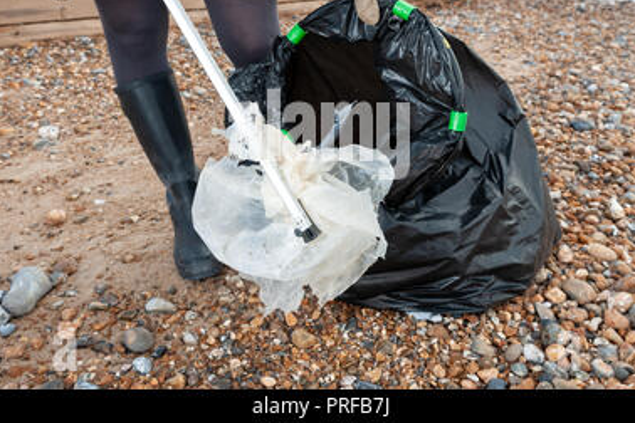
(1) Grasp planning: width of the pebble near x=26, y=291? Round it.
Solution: 6 cm.
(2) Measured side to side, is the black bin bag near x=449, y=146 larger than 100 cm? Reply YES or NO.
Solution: NO.
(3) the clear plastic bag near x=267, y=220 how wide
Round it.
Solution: 30 cm.
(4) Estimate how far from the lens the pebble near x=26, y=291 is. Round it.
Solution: 132 cm.
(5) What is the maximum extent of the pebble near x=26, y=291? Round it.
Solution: 10 cm.
